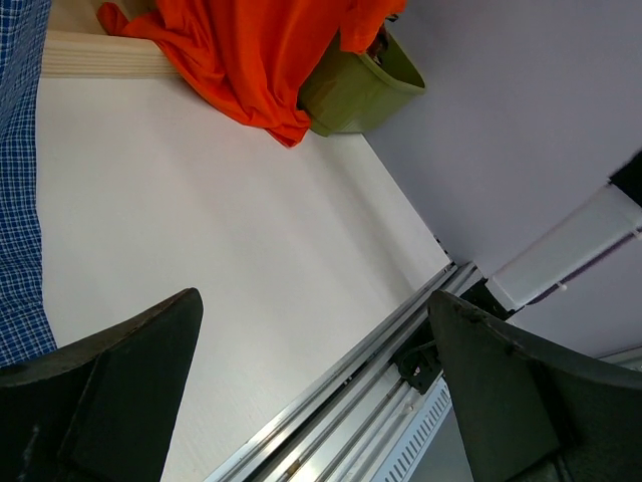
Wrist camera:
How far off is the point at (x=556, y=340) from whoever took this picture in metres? about 0.820 m
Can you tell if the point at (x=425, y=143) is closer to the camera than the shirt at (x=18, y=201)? no
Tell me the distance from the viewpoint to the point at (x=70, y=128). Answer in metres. about 0.434 m
